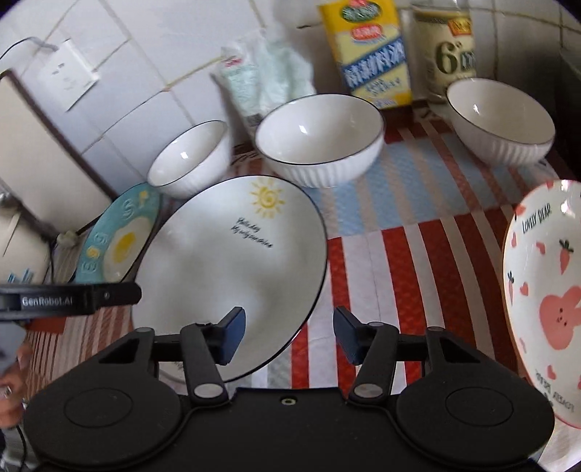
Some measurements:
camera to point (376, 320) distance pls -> 17.9 cm
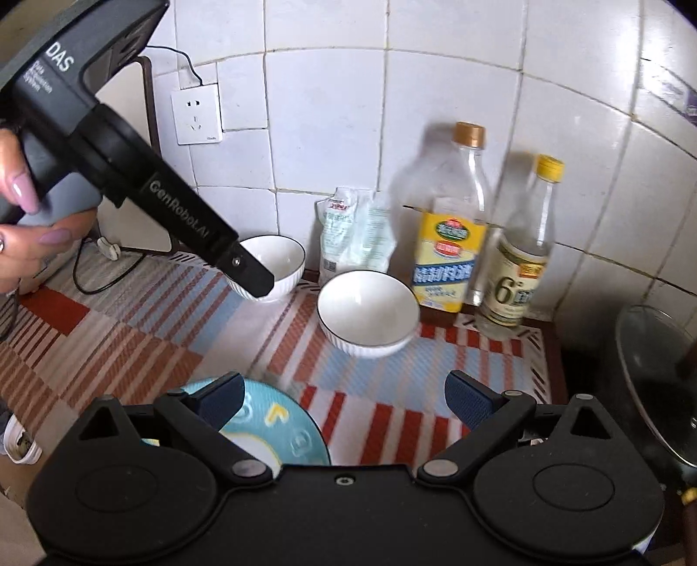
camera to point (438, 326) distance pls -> 42.4 cm
